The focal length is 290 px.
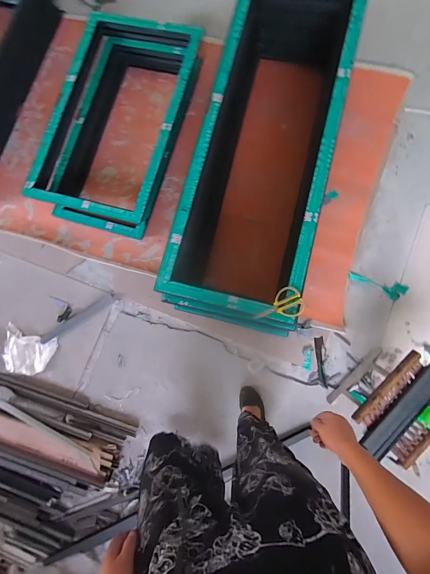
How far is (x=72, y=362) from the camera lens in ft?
4.568

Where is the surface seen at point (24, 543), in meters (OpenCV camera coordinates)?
(-0.830, 1.117, 1.248)

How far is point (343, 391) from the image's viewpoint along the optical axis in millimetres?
1264

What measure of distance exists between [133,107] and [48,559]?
2151 millimetres

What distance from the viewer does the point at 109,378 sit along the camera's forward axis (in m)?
1.365

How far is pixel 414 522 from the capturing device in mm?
348

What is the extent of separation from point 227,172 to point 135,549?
1.426 m

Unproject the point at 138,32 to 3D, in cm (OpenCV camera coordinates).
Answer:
(-36.6, -121.8, 144.6)

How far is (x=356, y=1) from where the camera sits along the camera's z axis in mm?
1123

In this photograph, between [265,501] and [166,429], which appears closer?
[265,501]

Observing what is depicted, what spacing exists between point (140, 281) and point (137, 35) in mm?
1184

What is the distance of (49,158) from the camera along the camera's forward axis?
1388mm

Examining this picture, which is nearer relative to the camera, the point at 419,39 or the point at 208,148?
the point at 208,148

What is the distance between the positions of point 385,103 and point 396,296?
91.1 cm

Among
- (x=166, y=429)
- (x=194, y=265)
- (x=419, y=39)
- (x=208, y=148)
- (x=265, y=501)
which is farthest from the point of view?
(x=419, y=39)

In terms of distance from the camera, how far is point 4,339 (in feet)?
4.682

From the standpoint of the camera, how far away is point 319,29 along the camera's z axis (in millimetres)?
1307

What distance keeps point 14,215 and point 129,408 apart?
1170 millimetres

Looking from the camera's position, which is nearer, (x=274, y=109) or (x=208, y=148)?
(x=208, y=148)

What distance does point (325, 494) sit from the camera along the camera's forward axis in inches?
19.52

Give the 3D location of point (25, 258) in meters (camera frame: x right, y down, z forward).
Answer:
(-0.957, -0.143, 1.491)

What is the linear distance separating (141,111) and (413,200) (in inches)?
57.02

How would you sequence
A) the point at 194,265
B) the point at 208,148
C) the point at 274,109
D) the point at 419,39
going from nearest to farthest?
the point at 208,148, the point at 194,265, the point at 274,109, the point at 419,39
